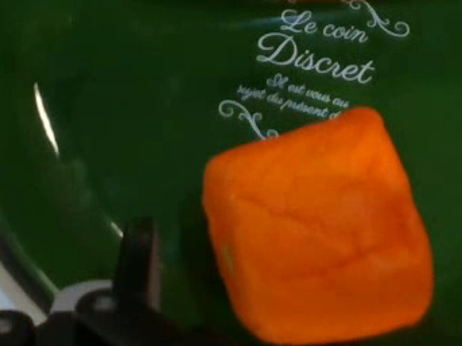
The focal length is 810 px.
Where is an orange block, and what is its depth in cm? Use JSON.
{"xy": [319, 228], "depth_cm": 21.5}
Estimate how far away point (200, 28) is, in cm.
27.2
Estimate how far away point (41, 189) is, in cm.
24.7
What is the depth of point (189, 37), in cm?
27.1
